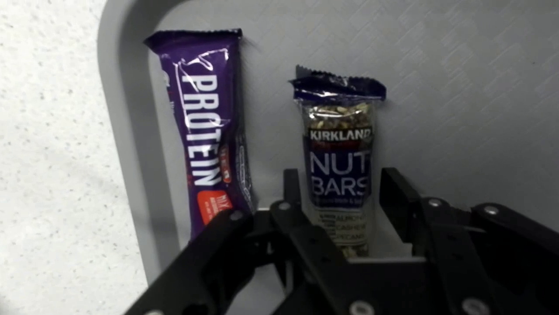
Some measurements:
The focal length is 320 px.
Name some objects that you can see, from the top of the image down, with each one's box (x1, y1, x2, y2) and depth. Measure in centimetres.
- gray plastic tray: [98, 0, 559, 282]; 16.5 cm
- Kirkland nut bar: [145, 29, 256, 240]; 15.5 cm
- Kirkland nut bar: [291, 67, 386, 258]; 15.8 cm

